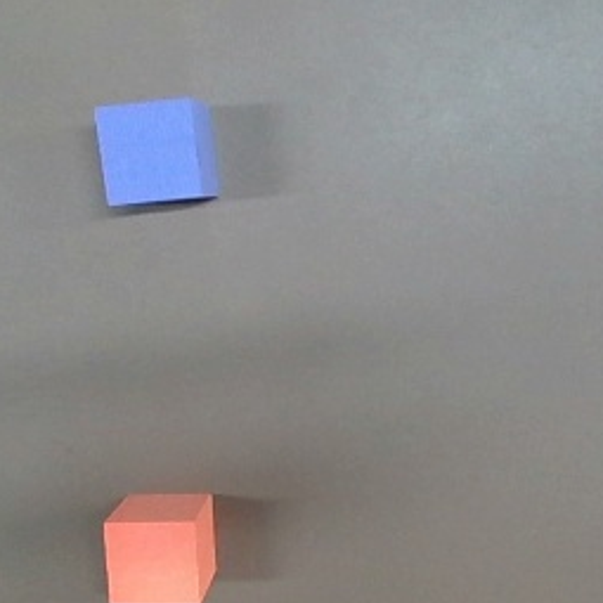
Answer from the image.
How wide must the gripper open to fit around the purple block near x=159, y=152? Tell me briefly.
Edge to edge, the purple block near x=159, y=152 spans 7.2 centimetres.
Say the depth of the purple block near x=159, y=152. Answer in a sentence.
Measured from the camera, the purple block near x=159, y=152 is 56.5 centimetres away.
The orange block near x=161, y=549 — depth? Answer in a sentence.
In camera coordinates, the orange block near x=161, y=549 has a depth of 61.1 centimetres.
how far away is the purple block near x=159, y=152 from the orange block near x=161, y=549
Answer in a sentence.
In the real scene, the orange block near x=161, y=549 and the purple block near x=159, y=152 are separated by 25.9 centimetres, point to point.
